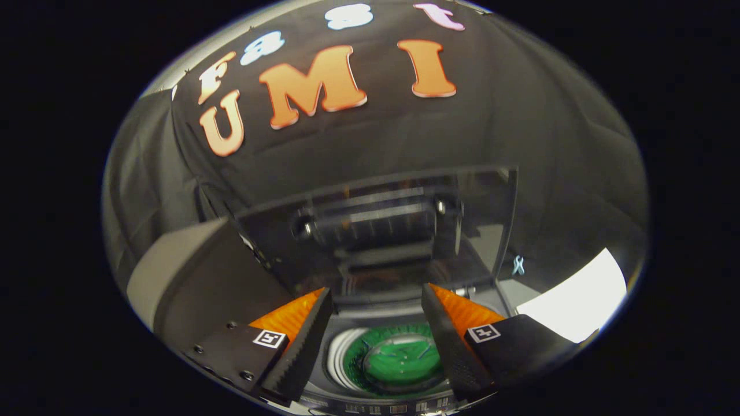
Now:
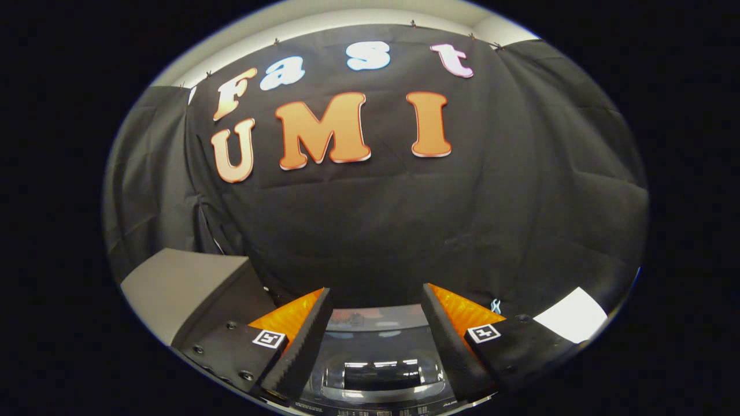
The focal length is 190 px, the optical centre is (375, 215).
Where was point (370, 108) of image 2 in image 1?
[359, 57]
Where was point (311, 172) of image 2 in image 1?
[305, 125]
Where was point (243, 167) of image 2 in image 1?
[235, 137]
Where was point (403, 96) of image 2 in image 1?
[394, 44]
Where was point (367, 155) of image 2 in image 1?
[363, 99]
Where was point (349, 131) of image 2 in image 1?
[340, 79]
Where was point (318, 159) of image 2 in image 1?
[310, 111]
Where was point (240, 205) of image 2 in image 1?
[239, 175]
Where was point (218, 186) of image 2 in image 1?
[214, 163]
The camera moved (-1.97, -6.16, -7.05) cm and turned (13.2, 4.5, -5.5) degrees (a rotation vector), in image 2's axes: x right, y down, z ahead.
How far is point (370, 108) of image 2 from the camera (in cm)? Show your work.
Match in image 1: (359, 57)
Lens distortion: too large to triangulate
Depth ≈ 64.0 cm
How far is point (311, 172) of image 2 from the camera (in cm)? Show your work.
Match in image 1: (305, 125)
Lens distortion: too large to triangulate
Depth ≈ 73.1 cm
